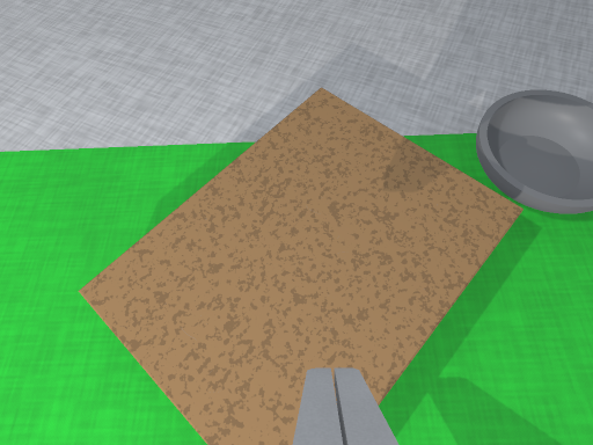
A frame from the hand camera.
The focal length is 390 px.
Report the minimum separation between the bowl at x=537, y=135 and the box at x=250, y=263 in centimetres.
1.9
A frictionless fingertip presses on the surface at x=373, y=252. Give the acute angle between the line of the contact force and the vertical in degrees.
0
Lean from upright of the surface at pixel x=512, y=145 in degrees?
89
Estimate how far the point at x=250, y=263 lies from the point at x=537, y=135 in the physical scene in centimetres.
20.7
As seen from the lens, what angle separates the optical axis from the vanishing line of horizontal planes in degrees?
61
